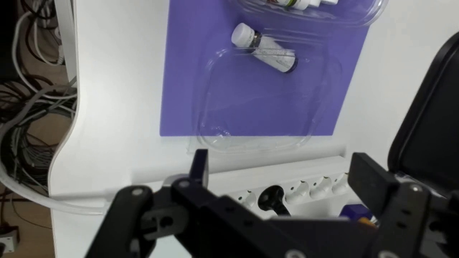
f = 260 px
**With the camera at the origin and axes x right, y down, z forward, what are the coordinates of the bottle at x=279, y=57 in mm?**
(53, -79, 287)

**Please state where the lid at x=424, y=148 is relative to the camera as three numbers (x, y, z) in mm, using axes x right, y down, z forward.**
(334, 31, 453)

